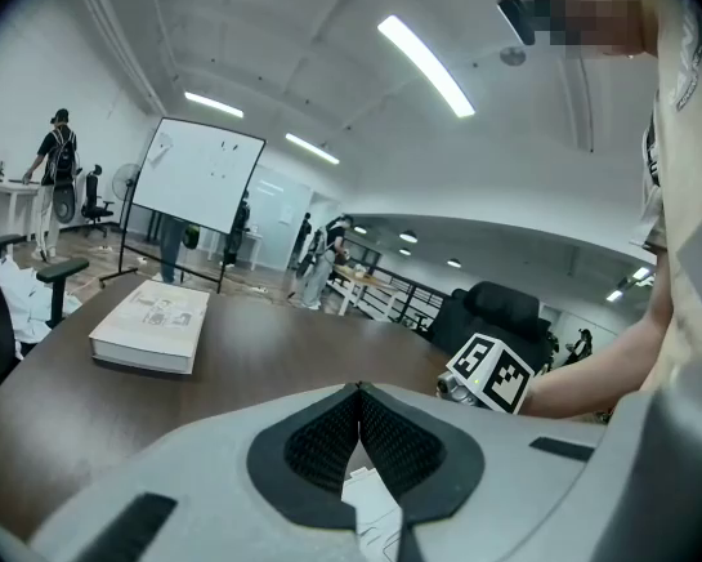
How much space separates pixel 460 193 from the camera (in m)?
2.726

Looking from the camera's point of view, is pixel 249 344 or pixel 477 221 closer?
pixel 249 344

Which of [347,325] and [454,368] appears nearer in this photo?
[454,368]

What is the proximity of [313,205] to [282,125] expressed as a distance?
2270mm

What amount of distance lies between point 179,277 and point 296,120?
417.2cm

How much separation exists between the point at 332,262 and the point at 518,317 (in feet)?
8.922

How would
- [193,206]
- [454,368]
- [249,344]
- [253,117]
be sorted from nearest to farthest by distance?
[454,368], [249,344], [193,206], [253,117]

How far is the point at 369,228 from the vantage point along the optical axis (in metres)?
5.680

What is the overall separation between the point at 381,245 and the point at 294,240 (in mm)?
2540

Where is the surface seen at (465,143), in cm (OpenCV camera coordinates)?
(192.0, -233.1, 263.4)

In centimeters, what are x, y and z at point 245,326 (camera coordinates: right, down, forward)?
(-26.5, 11.3, 44.6)

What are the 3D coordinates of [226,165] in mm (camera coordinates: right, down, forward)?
(-1099, -1029, 1416)

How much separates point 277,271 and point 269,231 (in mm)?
1051

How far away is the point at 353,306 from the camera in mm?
3922

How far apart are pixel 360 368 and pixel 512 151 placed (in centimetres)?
347.9

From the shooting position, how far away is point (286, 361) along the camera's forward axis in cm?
38.3

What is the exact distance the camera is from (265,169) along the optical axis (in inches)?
168.72

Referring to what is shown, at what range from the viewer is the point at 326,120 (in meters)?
3.595

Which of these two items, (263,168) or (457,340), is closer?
(457,340)

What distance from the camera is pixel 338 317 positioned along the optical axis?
781 millimetres

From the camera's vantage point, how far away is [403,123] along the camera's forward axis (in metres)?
2.963

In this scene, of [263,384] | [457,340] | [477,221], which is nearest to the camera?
[263,384]

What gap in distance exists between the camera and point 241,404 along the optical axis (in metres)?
0.234
